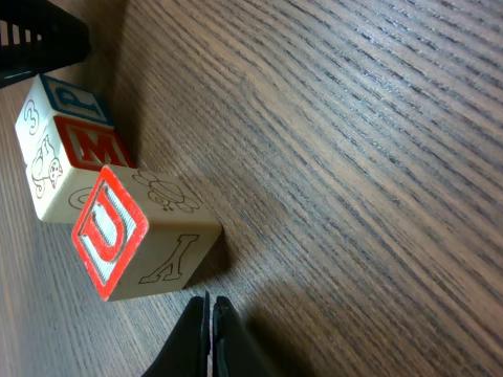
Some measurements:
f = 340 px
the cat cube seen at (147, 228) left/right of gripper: Left
